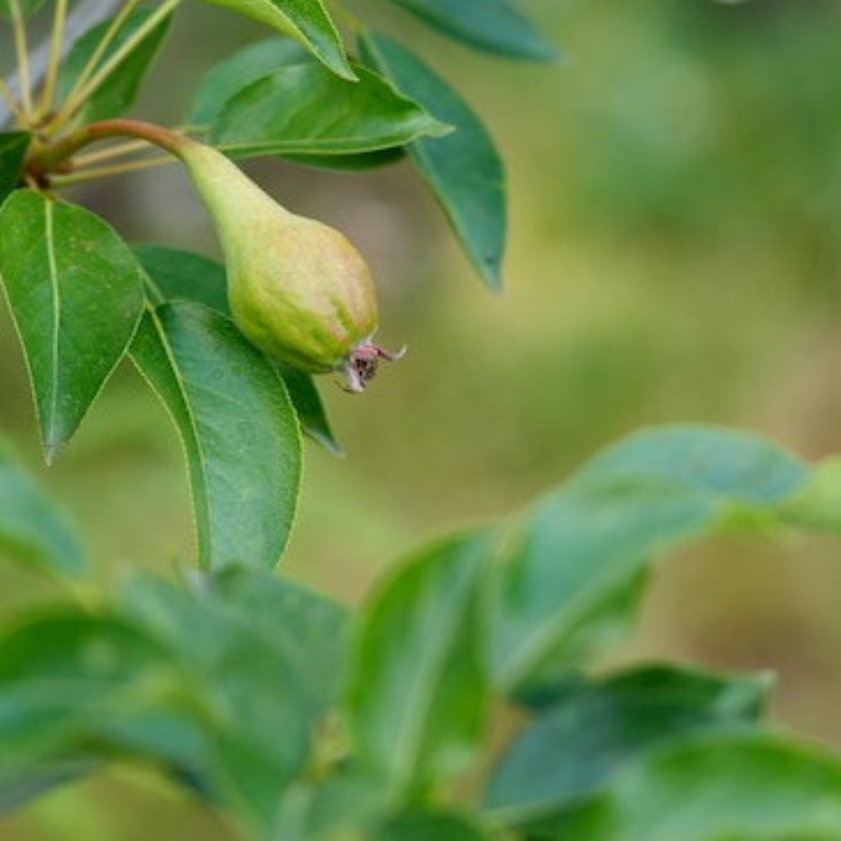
Can you tell how far the unripe green pear at pixel (x=289, y=275) is from the camera? Report lengths in m.
Answer: about 0.359 metres
What is the longest dimension of the unripe green pear at pixel (x=289, y=275)? Report lengths in m.
Answer: about 0.040 metres
Give your best guess for how wide the unripe green pear at pixel (x=289, y=275) is. Report lengths in m.
Answer: about 0.018 metres
